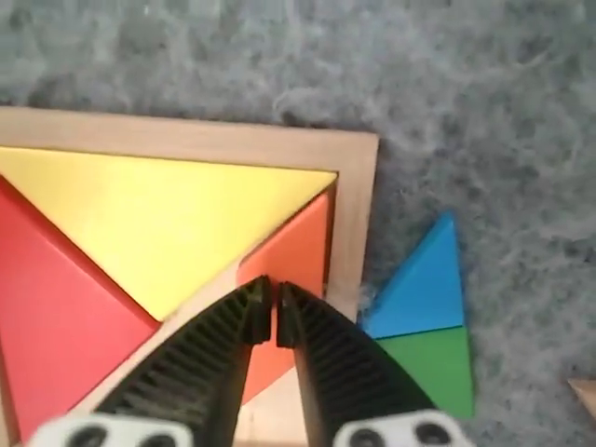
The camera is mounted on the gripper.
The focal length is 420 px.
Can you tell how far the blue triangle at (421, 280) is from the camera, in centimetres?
12.3 cm
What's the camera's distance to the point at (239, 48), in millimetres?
111 mm
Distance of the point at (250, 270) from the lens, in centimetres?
11.8 cm
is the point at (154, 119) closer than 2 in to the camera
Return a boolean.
false
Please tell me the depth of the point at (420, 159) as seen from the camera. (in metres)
0.119 m
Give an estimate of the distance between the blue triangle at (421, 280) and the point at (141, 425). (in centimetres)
8.2 cm
